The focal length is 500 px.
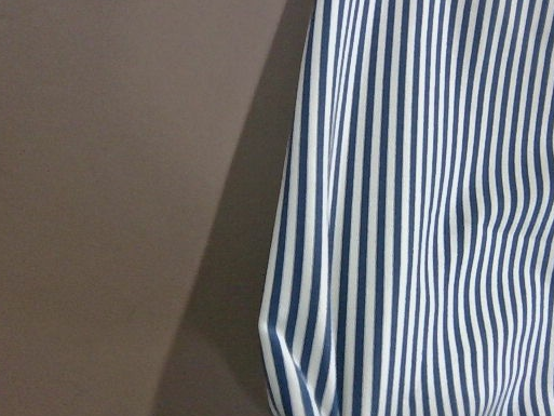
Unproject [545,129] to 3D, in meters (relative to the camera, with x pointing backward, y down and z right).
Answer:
(-0.234, -0.037, 0.127)

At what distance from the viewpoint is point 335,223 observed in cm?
21.6

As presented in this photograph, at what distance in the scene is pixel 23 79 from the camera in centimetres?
21.4

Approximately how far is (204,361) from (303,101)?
11.9 cm

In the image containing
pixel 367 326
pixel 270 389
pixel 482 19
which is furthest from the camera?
pixel 482 19

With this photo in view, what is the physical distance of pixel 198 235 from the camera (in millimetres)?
218

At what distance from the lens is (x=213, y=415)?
0.216 meters

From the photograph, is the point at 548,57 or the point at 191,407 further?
the point at 548,57

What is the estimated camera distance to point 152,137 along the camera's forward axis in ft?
0.713

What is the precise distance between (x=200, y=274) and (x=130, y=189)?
0.047 m

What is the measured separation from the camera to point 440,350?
0.717 ft

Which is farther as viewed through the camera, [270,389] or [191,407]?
[191,407]

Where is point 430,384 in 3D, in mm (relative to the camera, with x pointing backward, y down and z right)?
(-216, 75, 65)

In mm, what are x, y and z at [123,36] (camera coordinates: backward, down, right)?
(-218, -75, -67)

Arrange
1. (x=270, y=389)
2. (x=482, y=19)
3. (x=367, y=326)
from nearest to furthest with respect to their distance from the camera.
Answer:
1. (x=270, y=389)
2. (x=367, y=326)
3. (x=482, y=19)

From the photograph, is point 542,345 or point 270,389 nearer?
point 270,389

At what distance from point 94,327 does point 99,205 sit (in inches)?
2.01

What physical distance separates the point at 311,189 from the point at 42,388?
13.8cm

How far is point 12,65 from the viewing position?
0.213 m

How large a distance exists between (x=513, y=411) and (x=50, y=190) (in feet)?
0.734

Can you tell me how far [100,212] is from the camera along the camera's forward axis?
215 millimetres

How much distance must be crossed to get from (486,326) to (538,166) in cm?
7.8

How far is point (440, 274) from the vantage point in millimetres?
222
